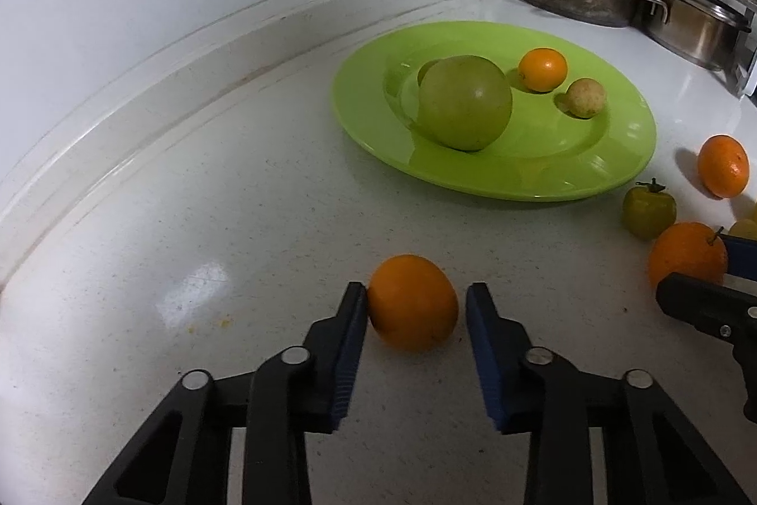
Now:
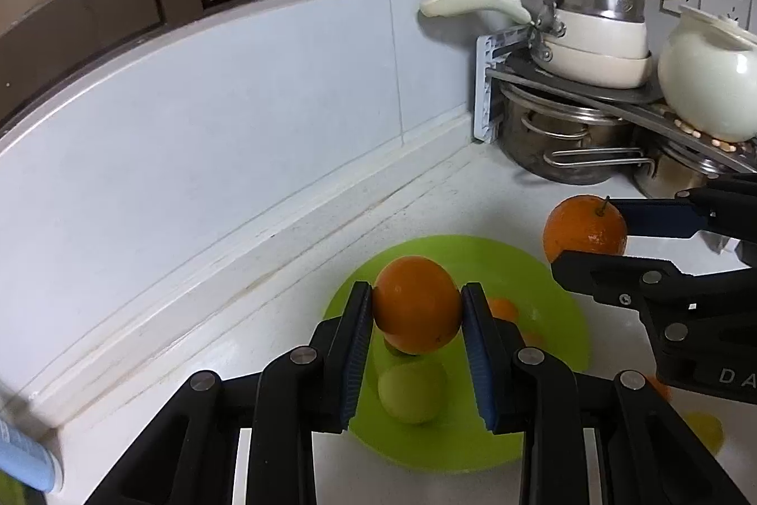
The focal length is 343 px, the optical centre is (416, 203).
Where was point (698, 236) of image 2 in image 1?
[717, 83]
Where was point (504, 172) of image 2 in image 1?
[520, 8]
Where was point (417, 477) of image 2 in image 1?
[474, 233]
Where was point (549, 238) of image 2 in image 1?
moved
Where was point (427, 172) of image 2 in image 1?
[441, 2]
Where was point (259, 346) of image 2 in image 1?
[253, 120]
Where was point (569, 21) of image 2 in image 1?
out of view
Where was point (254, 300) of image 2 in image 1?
[252, 88]
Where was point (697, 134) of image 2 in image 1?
out of view
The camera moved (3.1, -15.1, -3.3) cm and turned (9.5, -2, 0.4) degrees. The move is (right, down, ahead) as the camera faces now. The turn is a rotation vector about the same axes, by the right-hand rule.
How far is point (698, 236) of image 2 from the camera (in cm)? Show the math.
Match in image 1: (717, 83)
Lens distortion: too large to triangulate
Depth by eye ≈ 33.3 cm
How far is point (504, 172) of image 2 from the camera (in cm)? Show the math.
Match in image 1: (520, 8)
Lens distortion: too large to triangulate
Depth by eye ≈ 45.3 cm
